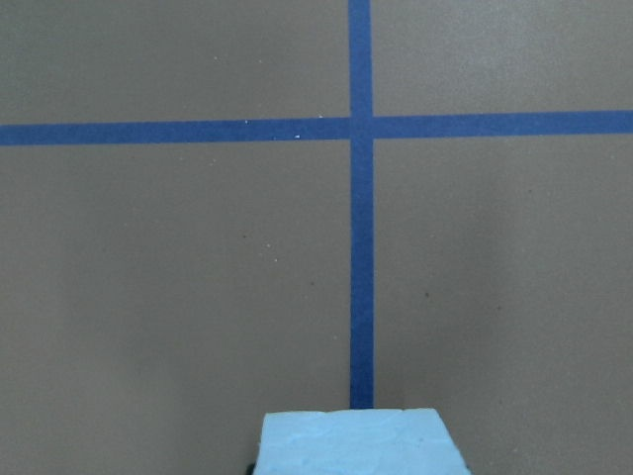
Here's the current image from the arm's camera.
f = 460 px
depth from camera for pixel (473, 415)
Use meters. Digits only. 0.192
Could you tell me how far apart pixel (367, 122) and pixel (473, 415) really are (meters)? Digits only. 0.134
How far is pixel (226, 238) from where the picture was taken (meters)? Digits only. 0.205
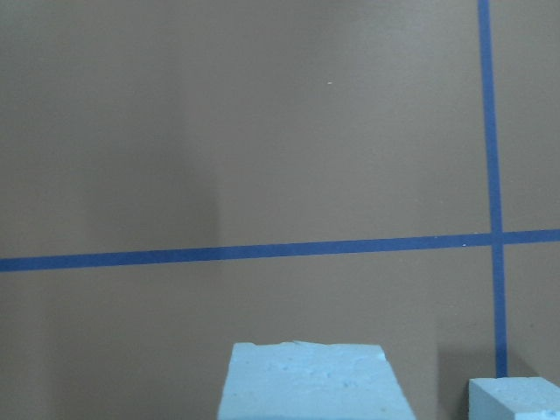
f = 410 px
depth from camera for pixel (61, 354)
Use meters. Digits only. 0.309
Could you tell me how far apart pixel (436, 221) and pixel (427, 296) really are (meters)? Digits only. 0.060
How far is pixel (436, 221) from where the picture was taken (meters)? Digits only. 0.327
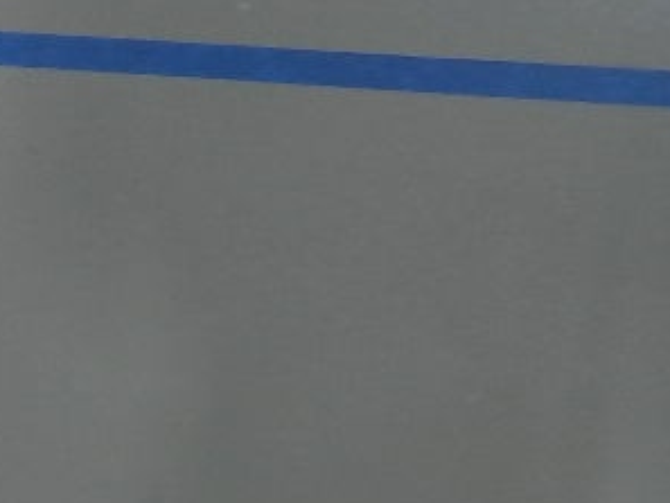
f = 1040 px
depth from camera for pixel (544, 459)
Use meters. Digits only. 0.285
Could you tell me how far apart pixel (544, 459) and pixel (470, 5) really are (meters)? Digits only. 0.129
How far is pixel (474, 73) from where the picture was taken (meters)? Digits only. 0.291
